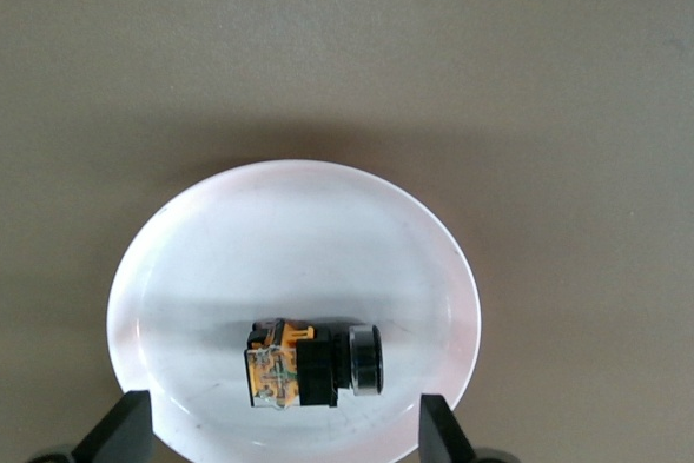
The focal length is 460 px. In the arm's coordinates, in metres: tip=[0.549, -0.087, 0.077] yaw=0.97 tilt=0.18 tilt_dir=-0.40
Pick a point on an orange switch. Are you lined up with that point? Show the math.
Orange switch: at (308, 364)
Spot straight below the gripper: (292, 307)
Offset right in the picture ≈ 0.007 m
Offset up in the picture ≈ -0.016 m
Picture right, in the arm's axes = (cos(yaw), sin(yaw)) = (cos(0.97), sin(0.97)) = (0.565, 0.825)
Picture up, in the arm's axes = (-sin(yaw), cos(yaw)) = (-0.825, 0.565)
Move = offset right × picture right + offset up × picture up = 0.007 × (0.565, 0.825) + (-0.016) × (-0.825, 0.565) = (0.017, -0.003) m
New position = tip + move = (0.549, -0.087) + (0.017, -0.003) = (0.566, -0.090) m
Distance to move = √(0.017² + (-0.003)²) = 0.017 m
Lined up (within 0.02 m)? 0.017 < 0.02, so yes
